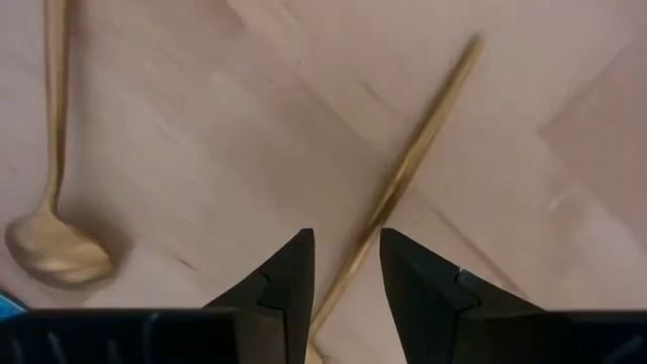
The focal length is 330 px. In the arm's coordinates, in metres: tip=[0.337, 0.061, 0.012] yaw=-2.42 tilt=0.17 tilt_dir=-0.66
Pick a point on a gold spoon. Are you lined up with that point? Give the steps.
Gold spoon: at (405, 172)
Going straight down, the gripper lands at: (350, 222)
Offset right in the picture ~ 0.020 m
Offset up in the picture ~ 0.020 m
Picture right, in the arm's axes = (cos(yaw), sin(yaw)) = (cos(-2.42), sin(-2.42)) = (-0.751, -0.661)
Picture up, in the arm's axes = (-sin(yaw), cos(yaw)) = (0.661, -0.751)
Move = offset right * picture right + offset up * picture up = 0.020 * (-0.751, -0.661) + 0.020 * (0.661, -0.751) = (-0.002, -0.028) m
Target = tip + move = (0.337, 0.061) + (-0.002, -0.028) = (0.335, 0.033) m
Distance to move = sqrt((-0.002)**2 + (-0.028)**2) = 0.028 m
Lined up (within 0.02 m)? 0.028 >= 0.02, so no
